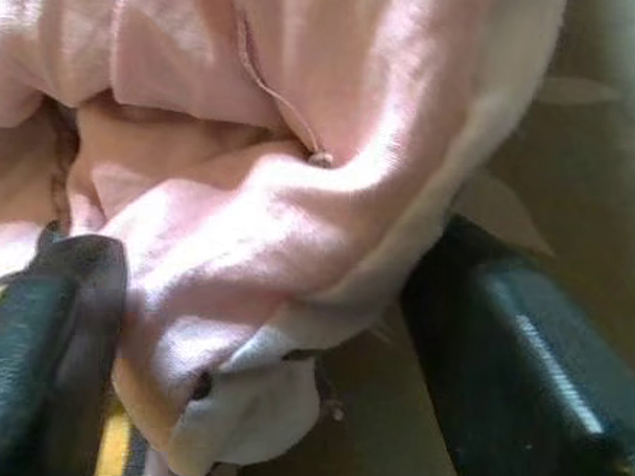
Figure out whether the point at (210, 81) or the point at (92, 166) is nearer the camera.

the point at (210, 81)

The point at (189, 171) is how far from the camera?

around 11.3 centimeters

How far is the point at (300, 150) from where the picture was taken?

around 9.8 centimeters

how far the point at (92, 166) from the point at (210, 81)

around 5.4 centimeters

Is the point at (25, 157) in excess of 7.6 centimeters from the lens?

yes

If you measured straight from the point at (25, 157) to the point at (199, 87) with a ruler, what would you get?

around 10.3 centimeters

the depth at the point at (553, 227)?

around 11.2 centimeters

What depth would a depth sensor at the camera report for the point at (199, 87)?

around 10.0 centimeters

